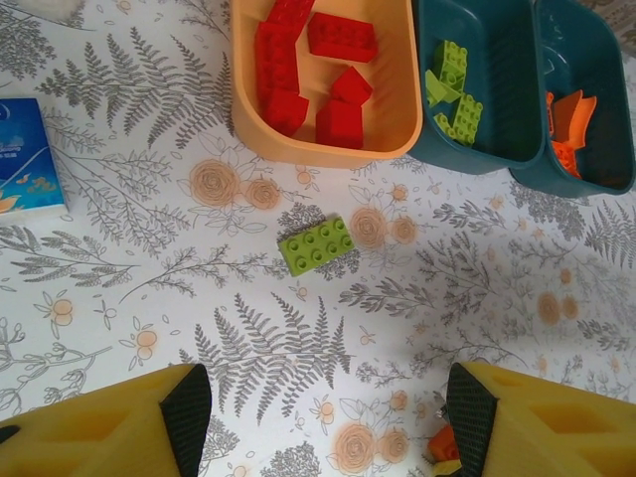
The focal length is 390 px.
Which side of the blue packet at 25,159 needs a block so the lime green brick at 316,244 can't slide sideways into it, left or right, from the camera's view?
right

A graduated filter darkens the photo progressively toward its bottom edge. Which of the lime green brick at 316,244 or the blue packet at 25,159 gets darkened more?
the lime green brick

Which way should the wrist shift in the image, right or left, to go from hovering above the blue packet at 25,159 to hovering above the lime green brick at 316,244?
right

